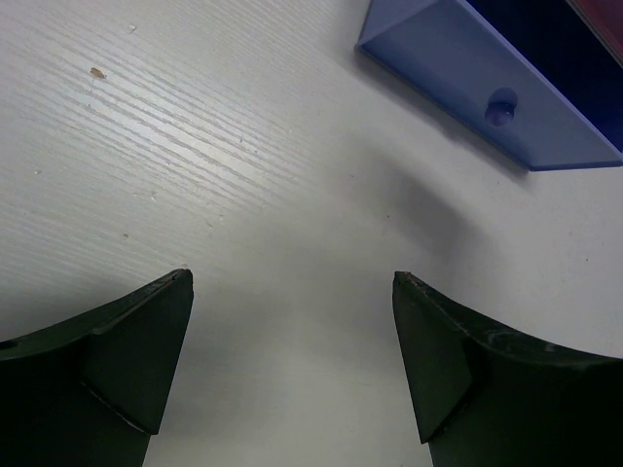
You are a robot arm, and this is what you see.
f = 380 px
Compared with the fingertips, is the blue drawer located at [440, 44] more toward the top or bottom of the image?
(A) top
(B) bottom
A
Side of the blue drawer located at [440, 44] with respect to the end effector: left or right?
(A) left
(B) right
B
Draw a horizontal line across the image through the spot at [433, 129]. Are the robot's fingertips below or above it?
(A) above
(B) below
B
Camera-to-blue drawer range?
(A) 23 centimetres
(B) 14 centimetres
A
